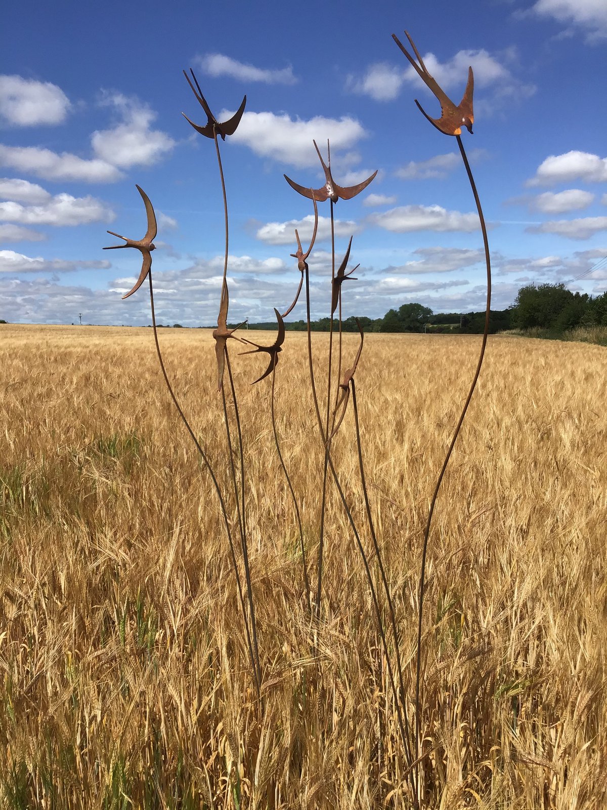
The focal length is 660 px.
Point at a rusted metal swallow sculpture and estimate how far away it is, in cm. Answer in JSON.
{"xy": [346, 386], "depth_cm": 142.9}
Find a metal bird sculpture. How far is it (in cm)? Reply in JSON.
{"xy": [302, 257], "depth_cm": 175.8}
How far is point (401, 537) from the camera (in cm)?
247.2
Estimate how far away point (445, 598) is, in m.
2.127
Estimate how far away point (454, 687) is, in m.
1.663
